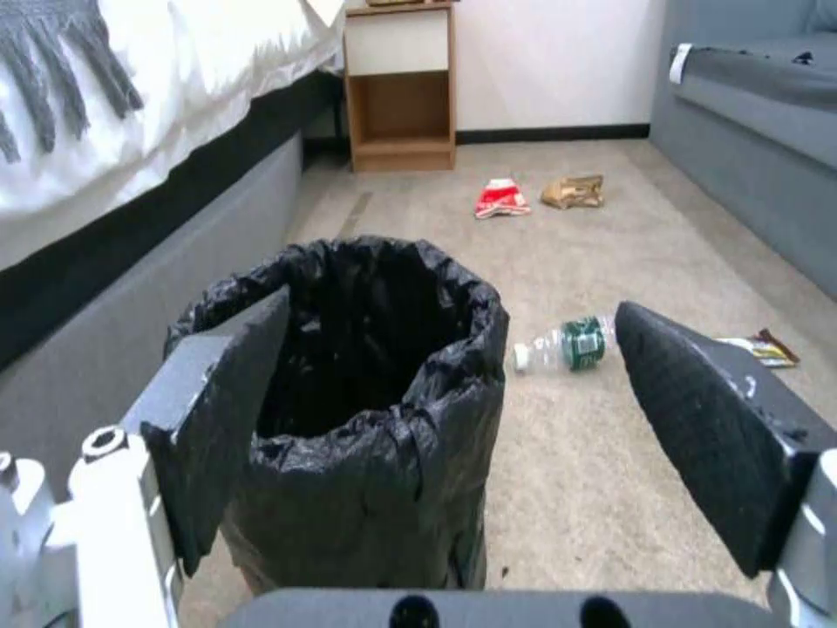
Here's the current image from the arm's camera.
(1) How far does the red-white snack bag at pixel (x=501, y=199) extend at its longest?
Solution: Approximately 0.137 m
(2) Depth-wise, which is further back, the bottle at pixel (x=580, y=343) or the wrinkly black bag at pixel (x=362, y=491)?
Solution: The bottle
